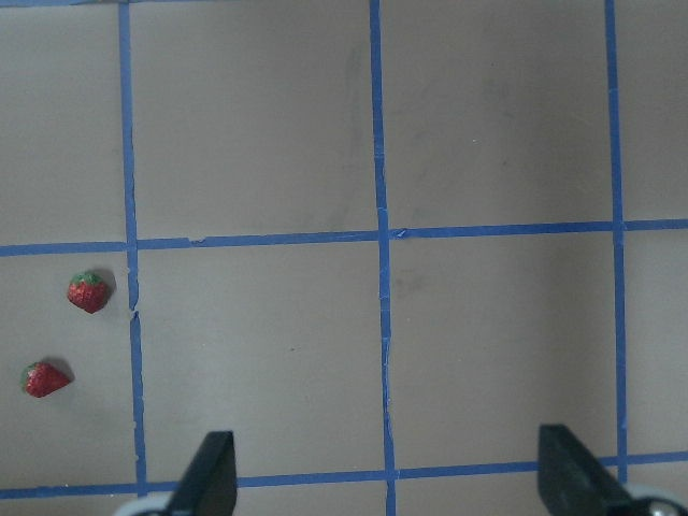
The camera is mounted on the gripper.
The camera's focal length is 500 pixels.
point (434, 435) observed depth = 497 millimeters
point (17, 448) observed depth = 482 millimeters
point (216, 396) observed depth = 488 millimeters
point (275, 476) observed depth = 493 millimeters
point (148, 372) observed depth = 484 millimeters
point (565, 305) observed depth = 497 millimeters
